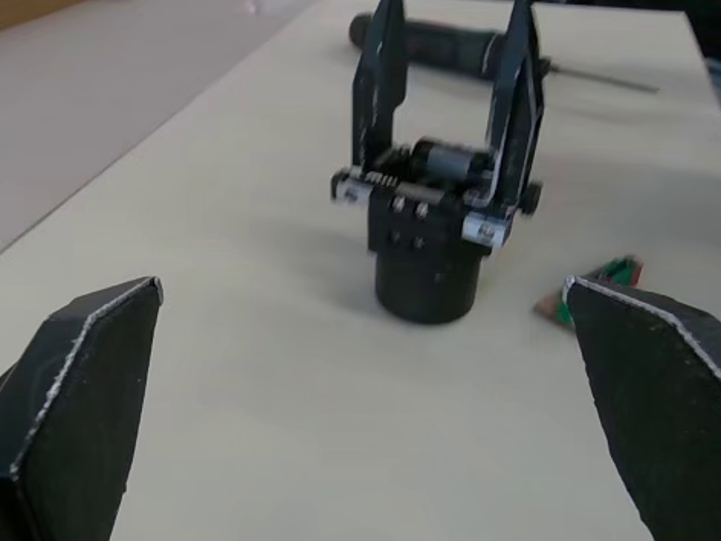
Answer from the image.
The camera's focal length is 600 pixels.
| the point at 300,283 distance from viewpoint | 29.0 cm |
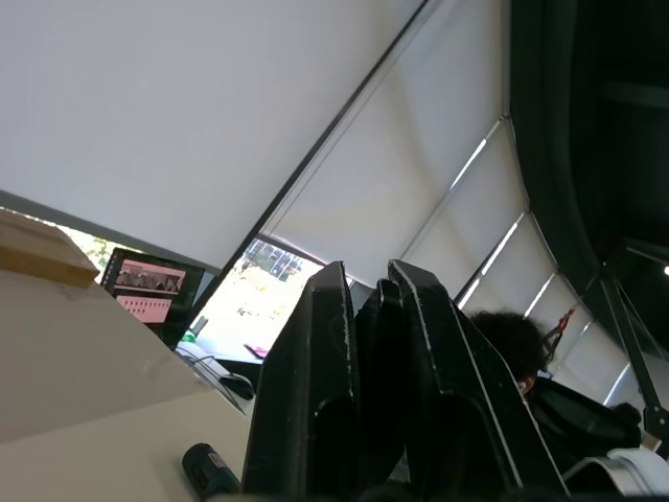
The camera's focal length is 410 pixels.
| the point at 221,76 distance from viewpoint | 85.9 cm |
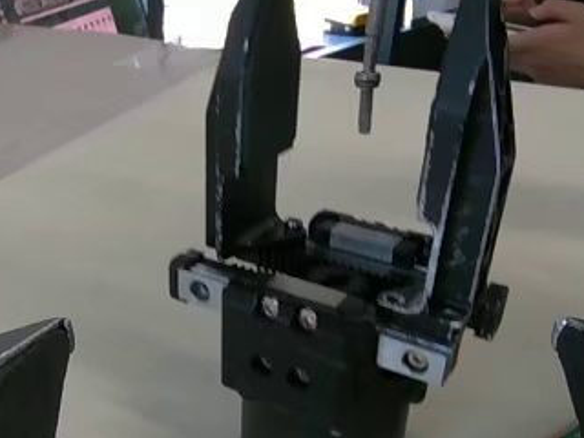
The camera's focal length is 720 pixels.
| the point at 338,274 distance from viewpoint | 19.5 cm |
